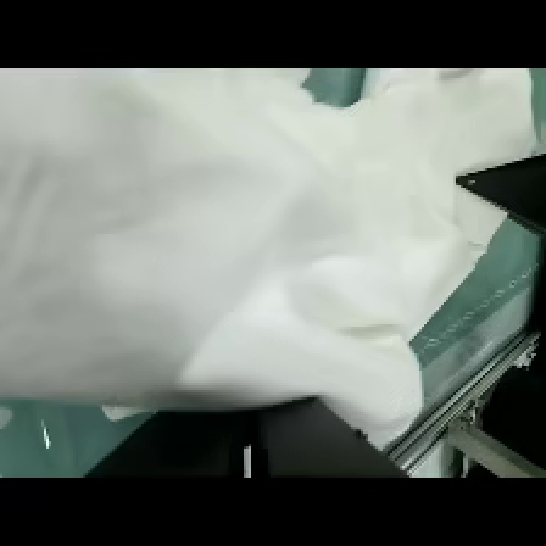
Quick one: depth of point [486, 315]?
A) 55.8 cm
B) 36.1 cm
A
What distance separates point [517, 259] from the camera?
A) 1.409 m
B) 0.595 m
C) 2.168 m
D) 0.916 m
B
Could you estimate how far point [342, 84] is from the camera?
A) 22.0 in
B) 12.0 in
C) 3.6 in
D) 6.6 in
B
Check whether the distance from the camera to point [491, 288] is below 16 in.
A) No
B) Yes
A
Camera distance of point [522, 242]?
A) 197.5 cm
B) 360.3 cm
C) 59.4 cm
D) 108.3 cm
C
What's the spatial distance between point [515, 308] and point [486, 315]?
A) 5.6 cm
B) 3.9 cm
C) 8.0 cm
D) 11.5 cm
C
